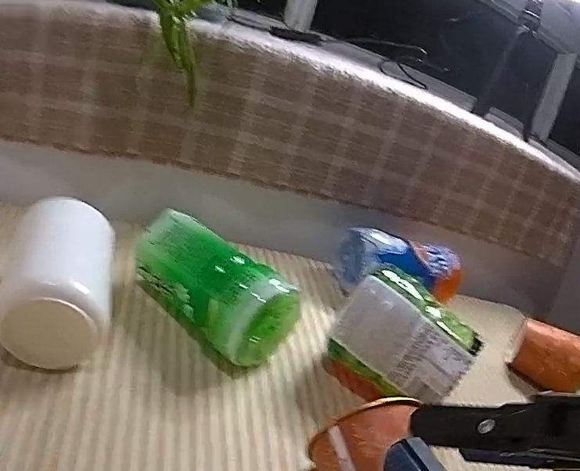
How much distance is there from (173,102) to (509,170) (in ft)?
1.27

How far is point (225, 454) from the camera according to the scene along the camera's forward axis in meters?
0.25

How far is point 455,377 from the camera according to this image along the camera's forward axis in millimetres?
299

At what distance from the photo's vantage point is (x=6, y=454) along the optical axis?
191 millimetres

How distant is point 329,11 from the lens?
1150 mm

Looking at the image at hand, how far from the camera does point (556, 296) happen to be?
66.0 cm

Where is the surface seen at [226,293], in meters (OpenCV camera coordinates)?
(-0.040, 0.036, 0.299)

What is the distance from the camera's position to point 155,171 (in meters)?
0.44

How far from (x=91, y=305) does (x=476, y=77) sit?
1.35 metres

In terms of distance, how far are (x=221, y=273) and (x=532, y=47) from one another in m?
1.45

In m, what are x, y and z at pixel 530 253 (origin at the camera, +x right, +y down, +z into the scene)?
(0.328, 0.011, 0.597)

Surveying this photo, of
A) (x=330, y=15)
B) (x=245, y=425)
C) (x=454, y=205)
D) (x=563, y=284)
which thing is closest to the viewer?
(x=245, y=425)

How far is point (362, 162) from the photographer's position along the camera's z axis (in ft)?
1.58

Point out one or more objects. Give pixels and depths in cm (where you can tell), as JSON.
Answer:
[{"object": "white jar", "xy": [56, 293], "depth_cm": 23.2}, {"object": "green bottle", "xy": [221, 285], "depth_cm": 30.2}, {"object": "checked ledge", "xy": [181, 98]}]

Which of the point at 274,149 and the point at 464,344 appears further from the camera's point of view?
the point at 274,149

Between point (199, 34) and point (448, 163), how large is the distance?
28.6cm

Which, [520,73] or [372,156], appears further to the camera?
[520,73]

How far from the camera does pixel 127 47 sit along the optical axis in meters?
0.37
